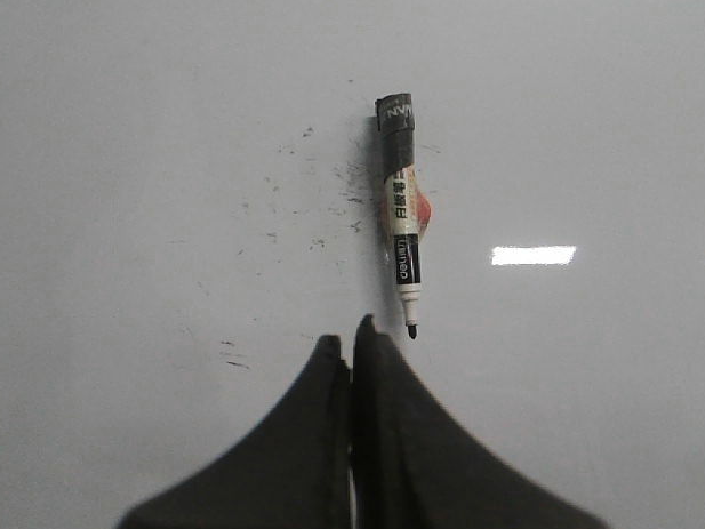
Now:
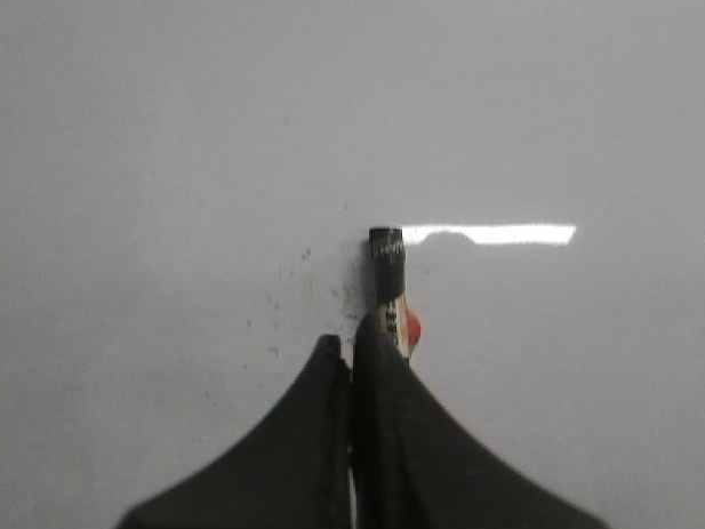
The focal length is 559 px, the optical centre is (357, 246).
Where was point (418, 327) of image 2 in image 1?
[428, 210]
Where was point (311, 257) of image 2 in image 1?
[312, 136]
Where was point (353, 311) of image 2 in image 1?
[358, 194]
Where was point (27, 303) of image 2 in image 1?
[5, 181]
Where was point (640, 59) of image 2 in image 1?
out of view
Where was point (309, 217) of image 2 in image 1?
[310, 93]
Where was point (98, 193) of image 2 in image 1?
[85, 66]
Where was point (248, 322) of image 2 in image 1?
[244, 204]
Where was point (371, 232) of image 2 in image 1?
[378, 102]
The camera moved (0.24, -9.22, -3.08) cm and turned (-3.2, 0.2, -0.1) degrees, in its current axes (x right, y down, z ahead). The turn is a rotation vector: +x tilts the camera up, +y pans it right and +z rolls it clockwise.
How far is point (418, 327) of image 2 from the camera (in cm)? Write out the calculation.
Match in image 1: (428, 210)
Lens distortion: small
Without the rotation = (428, 210) rotated by (3.2, -0.2, 0.1) degrees = (426, 179)
Shift in y = 179 − 327 = -148 px
Pixels from centre = 179 − 246 = -67 px
Depth = (focal length × move down − pixels from centre × move ahead) / shift = (559 × (-9.22) − (-67) × (-3.08)) / (-148) = (-5153.98 − 206.36) / (-148) = -5360.34 / (-148) = 36.2 cm
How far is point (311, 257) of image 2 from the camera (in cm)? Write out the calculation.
Match in image 1: (312, 136)
Lens distortion: small
Without the rotation = (312, 136) rotated by (3.2, -0.2, 0.1) degrees = (310, 103)
Shift in y = 103 − 257 = -154 px
Pixels from centre = 103 − 246 = -143 px
Depth = (focal length × move down − pixels from centre × move ahead) / shift = (559 × (-9.22) − (-143) × (-3.08)) / (-154) = (-5153.98 − 440.44) / (-154) = -5594.42 / (-154) = 36.3 cm
